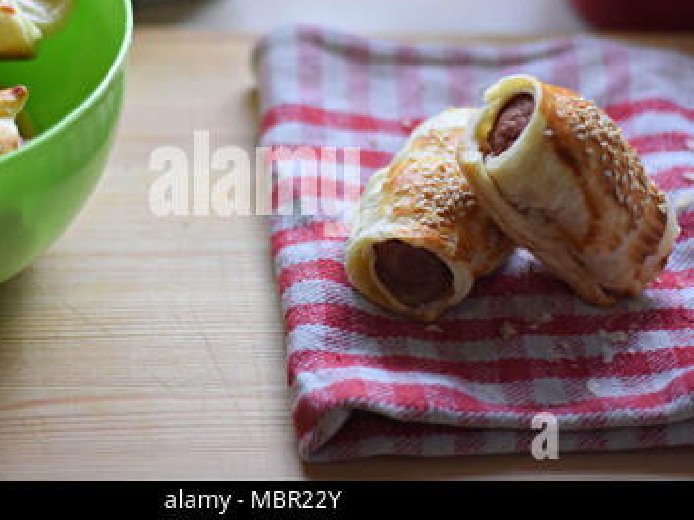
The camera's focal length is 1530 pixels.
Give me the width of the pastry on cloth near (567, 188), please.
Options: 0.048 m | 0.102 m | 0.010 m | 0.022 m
0.048 m

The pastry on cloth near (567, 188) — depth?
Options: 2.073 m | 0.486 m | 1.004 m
0.486 m

